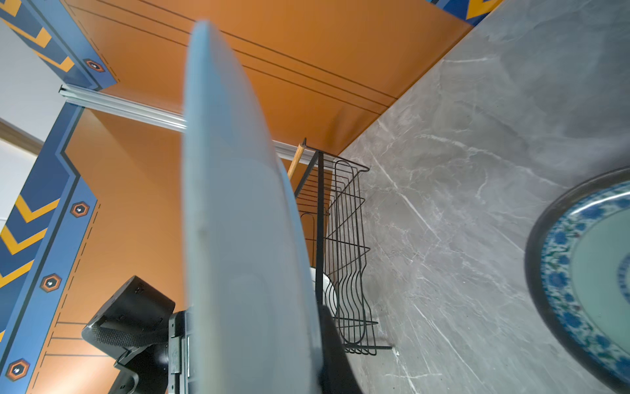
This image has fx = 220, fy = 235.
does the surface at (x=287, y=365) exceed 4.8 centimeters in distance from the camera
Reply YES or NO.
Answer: YES
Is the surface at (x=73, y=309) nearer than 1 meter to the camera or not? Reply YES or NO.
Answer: YES
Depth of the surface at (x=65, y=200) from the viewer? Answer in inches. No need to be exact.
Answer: Approximately 26 inches
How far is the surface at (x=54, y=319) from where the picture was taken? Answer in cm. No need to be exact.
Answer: Approximately 60 centimeters
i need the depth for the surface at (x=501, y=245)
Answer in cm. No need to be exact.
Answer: Approximately 27 centimeters
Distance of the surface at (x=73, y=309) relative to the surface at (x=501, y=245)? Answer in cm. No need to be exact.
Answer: Approximately 98 centimeters
